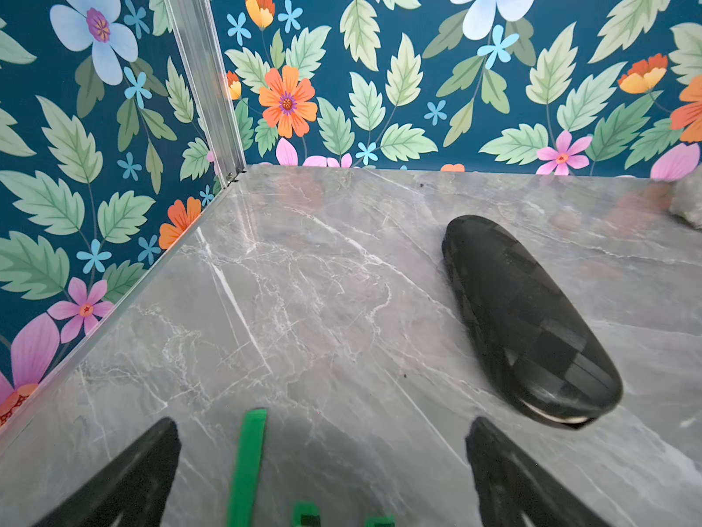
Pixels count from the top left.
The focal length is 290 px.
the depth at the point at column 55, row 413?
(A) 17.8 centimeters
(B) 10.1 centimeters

A

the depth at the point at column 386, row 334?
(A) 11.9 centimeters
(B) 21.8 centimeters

B

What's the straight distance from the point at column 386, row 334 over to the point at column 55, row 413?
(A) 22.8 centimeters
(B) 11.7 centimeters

A

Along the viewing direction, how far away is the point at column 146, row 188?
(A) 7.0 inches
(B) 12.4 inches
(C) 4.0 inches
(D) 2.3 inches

B

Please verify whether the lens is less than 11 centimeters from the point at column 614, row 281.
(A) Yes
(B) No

B

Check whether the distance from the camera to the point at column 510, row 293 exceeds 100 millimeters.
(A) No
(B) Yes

B

